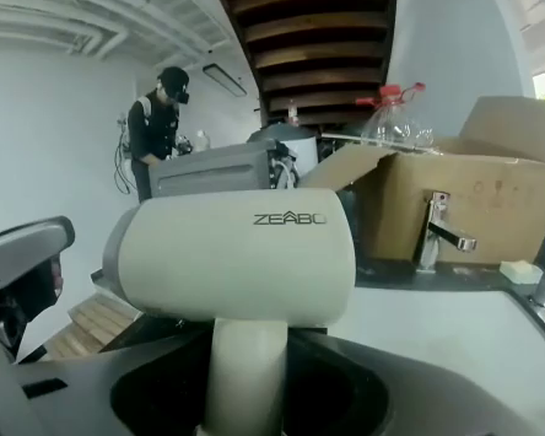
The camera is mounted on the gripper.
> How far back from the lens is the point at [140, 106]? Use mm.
About 990 mm.
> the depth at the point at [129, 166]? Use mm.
1190 mm, roughly.
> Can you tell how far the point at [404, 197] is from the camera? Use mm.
375 mm from the camera.
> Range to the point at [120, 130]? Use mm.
I'd say 1556 mm.
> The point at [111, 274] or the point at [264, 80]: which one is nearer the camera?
The point at [111, 274] sits closer.
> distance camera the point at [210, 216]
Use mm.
I'd say 76 mm.
